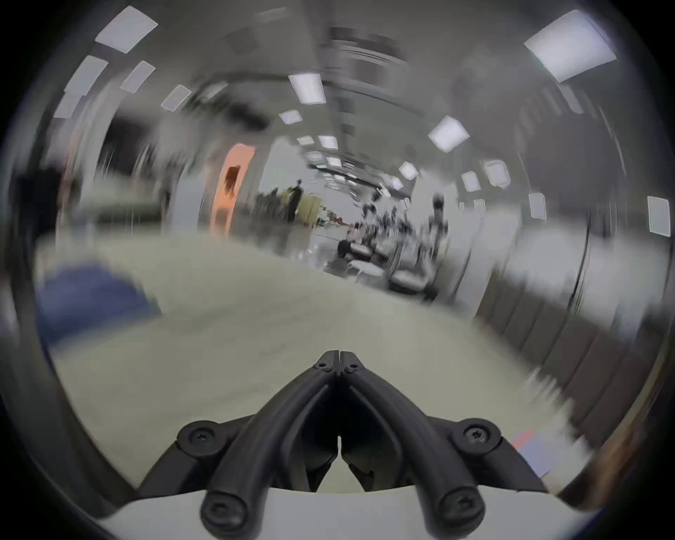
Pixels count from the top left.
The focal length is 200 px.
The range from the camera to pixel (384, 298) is 1.01 metres.
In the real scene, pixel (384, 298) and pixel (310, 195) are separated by 7.48 metres, point to point.
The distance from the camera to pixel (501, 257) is 2.09 metres.
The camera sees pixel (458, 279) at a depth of 3.14 metres.
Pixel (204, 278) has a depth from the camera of 0.61 metres.
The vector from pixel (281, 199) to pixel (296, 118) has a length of 3.81 metres.
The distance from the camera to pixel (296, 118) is 6.80 metres.
